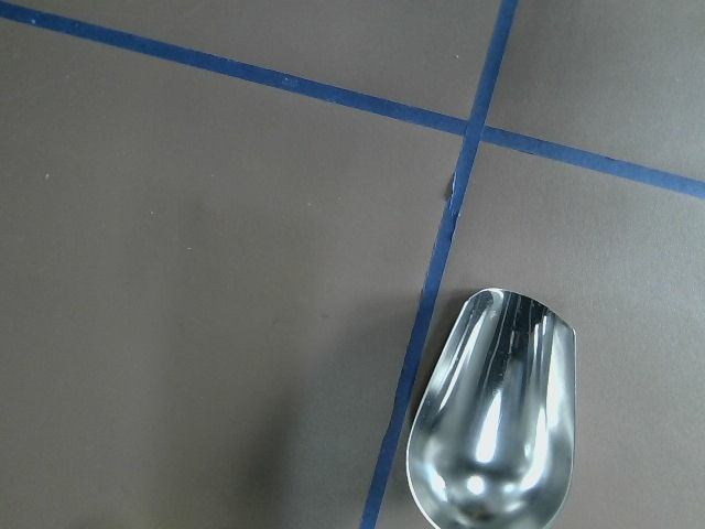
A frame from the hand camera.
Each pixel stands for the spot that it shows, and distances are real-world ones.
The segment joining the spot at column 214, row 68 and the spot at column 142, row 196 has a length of 9.3 cm.
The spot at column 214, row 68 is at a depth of 32.1 cm.
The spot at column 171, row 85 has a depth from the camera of 32.2 cm.
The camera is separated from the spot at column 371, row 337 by 33.1 cm.
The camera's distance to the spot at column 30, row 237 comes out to 32.9 cm.
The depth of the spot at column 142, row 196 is 32.7 cm.
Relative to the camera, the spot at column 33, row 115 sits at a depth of 32.5 cm.
